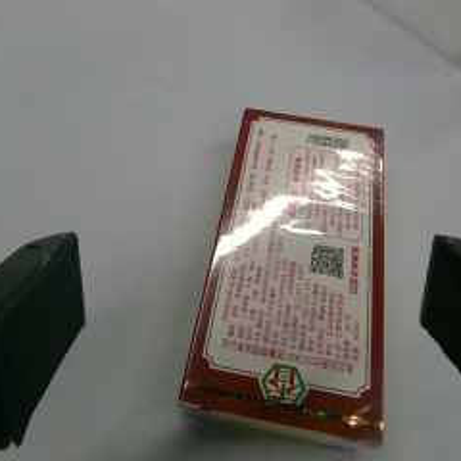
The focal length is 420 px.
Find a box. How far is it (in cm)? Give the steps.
Position in the image: (294, 279)
Edges: (209, 261), (383, 291)
Span in the image = sqrt((383 - 209)^2 + (291 - 261)^2) = 177 px
Actual span: about 5.7 cm
Distance from the camera = focal length * actual span / span in the image = 420 * 5.7 / 177 = 13.5 cm
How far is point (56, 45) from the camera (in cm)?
22.9
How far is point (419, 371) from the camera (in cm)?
14.6
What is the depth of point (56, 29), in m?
0.235
